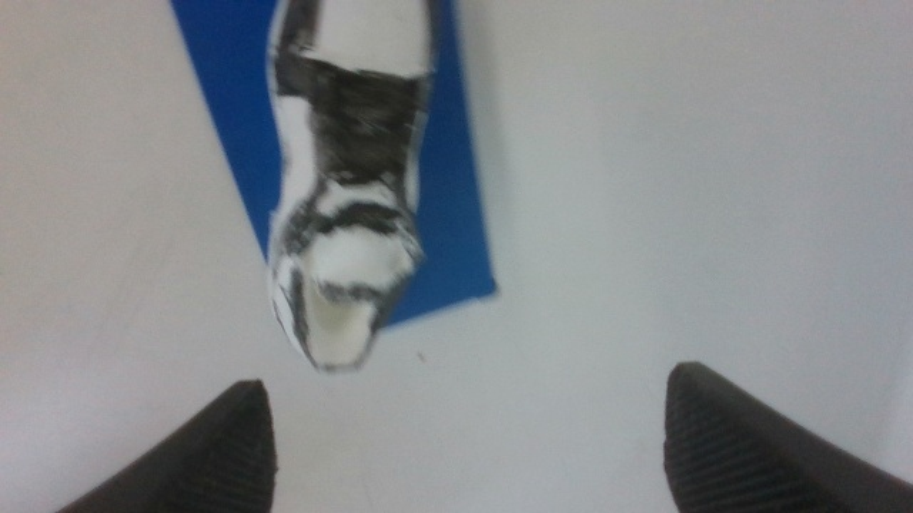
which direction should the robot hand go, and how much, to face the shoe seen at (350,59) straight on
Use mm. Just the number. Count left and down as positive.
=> (38, -53)
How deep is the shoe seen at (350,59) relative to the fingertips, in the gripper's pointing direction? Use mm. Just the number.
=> 116
